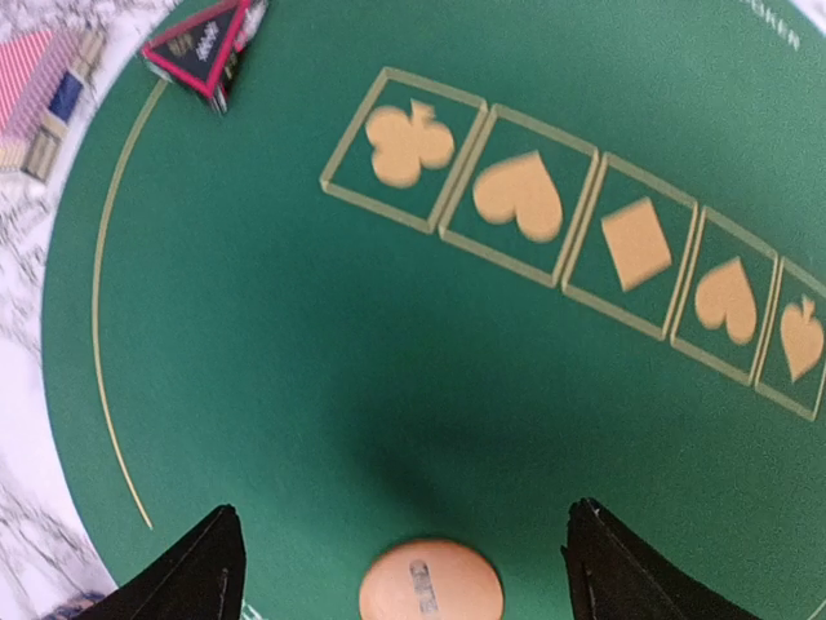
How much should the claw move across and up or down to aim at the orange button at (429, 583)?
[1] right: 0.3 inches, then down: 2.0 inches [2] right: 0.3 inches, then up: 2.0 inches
[1]
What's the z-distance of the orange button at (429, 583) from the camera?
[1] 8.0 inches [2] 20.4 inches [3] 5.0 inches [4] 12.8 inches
[3]
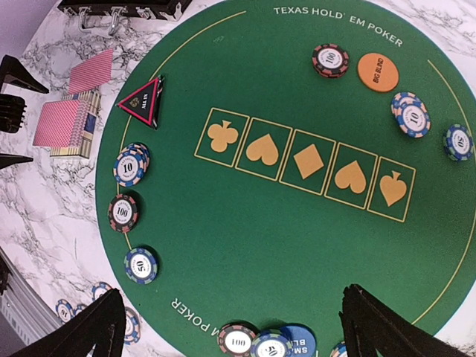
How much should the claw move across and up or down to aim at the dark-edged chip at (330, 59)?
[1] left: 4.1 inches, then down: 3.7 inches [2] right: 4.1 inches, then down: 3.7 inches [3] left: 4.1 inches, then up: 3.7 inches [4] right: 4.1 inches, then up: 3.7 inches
[4]
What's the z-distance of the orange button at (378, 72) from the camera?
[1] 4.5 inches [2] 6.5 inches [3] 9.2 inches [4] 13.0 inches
[3]
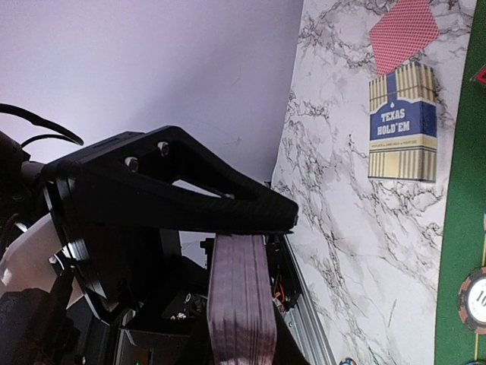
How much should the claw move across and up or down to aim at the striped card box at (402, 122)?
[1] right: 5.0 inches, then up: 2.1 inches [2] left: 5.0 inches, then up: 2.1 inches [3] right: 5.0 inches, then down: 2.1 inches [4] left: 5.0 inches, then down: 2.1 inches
[1]
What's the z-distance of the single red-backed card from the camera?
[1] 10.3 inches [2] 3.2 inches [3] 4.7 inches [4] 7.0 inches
[4]
